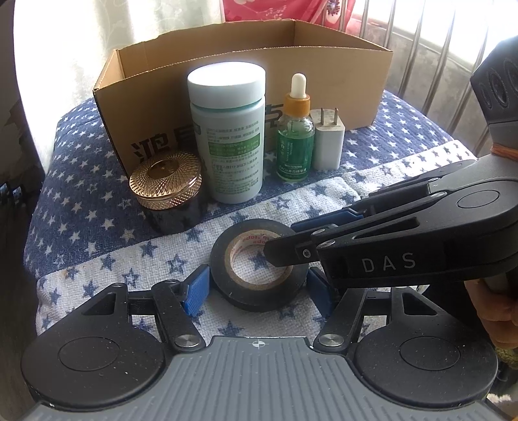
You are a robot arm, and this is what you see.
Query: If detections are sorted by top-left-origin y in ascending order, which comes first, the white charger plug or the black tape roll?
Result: The white charger plug
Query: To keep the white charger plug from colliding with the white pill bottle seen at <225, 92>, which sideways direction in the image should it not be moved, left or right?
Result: Left
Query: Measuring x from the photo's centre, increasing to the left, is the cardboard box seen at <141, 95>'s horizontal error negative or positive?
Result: Positive
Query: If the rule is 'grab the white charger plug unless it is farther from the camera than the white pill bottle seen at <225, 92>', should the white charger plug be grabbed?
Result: No
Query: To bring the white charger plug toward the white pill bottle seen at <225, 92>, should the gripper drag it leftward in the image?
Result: Yes
